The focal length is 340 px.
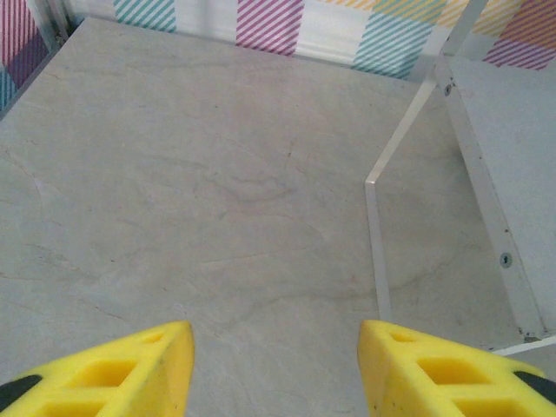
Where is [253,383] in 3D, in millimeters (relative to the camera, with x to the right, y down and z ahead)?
(-15, 135, 263)

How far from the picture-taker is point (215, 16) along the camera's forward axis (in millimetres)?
469

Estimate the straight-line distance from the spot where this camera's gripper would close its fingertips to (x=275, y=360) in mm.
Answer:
201

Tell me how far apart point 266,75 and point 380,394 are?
450 millimetres

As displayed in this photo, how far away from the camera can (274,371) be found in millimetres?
269

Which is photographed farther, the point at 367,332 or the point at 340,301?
the point at 340,301

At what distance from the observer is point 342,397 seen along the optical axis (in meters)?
0.27

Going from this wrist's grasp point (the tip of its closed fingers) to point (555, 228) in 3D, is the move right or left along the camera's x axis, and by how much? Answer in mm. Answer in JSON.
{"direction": "right", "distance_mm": 144}

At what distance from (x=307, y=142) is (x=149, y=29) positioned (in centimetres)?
29.0

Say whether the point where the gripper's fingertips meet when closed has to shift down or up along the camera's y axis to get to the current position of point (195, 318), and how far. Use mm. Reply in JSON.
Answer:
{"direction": "down", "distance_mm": 55}

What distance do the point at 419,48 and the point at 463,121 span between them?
0.32m

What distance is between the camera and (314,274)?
1.044ft

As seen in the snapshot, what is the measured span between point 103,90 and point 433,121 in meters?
0.42

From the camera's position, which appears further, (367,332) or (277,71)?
(277,71)

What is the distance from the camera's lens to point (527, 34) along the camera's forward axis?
44.4cm

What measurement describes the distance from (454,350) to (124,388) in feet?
0.21

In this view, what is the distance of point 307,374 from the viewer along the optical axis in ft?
0.89

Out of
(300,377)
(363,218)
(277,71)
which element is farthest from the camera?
(277,71)

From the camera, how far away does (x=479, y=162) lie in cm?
19.5

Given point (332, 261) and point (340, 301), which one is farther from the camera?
point (332, 261)

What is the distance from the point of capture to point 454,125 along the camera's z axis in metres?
0.22

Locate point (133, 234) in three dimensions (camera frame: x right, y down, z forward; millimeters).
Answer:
(-129, 23, 315)

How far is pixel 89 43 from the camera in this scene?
451 millimetres

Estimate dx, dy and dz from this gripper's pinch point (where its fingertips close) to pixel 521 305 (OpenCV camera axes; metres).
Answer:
(0.112, 0.008, 0.061)

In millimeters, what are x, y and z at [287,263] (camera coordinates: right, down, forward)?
(13, 51, 321)

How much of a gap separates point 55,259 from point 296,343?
21.9 centimetres

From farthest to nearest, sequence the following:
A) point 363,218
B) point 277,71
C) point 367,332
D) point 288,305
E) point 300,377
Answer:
point 277,71
point 363,218
point 288,305
point 300,377
point 367,332
